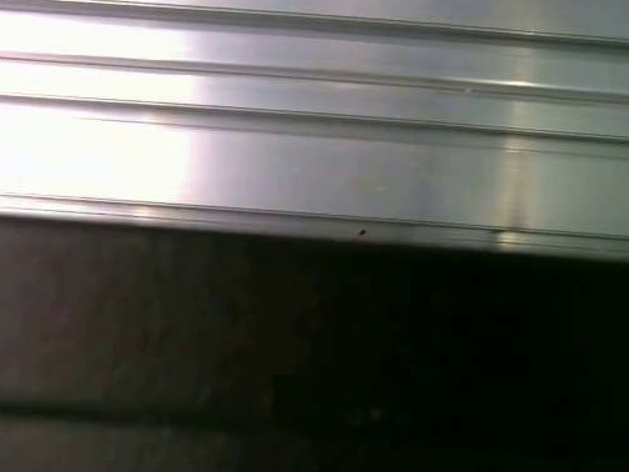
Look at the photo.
[request] How far away from the viewer does pixel [351, 151] sit?
A: 862 mm
B: 200 mm
C: 529 mm
D: 325 mm
[reply] B
[request] Tell me the distance from the viewpoint to pixel [76, 201].
A: 348 mm
B: 118 mm
C: 203 mm
[reply] C
[request] How far off is pixel [170, 296] from whoever took this picture?
A: 194 mm
B: 413 mm
[reply] A
